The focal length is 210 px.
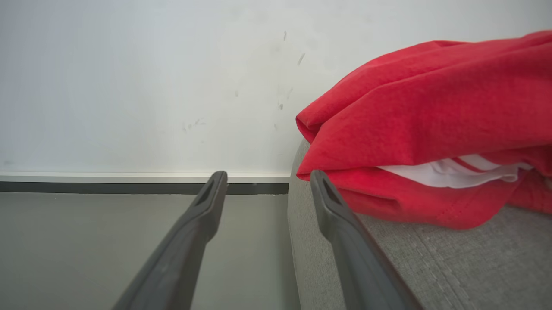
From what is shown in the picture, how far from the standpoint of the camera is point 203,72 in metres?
0.39

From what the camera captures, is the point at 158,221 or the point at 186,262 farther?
the point at 158,221

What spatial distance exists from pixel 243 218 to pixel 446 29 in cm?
54.8

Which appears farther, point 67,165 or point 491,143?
point 67,165

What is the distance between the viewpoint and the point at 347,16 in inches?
13.48

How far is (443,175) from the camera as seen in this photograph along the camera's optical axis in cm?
11.5

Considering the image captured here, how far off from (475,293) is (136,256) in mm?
518

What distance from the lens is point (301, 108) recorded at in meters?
0.43

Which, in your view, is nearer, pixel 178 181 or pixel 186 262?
pixel 186 262

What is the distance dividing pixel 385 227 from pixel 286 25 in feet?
1.16

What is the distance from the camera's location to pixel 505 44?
9.3 centimetres

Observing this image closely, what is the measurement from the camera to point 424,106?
0.11 m

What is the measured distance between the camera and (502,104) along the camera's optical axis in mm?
84

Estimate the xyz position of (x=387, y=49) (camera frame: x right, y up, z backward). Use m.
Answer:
(0.199, 0.217, -0.374)

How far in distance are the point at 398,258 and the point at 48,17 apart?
58.2 centimetres

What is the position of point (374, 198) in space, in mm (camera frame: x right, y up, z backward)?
(60, -17, -129)

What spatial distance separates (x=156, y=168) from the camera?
508 millimetres
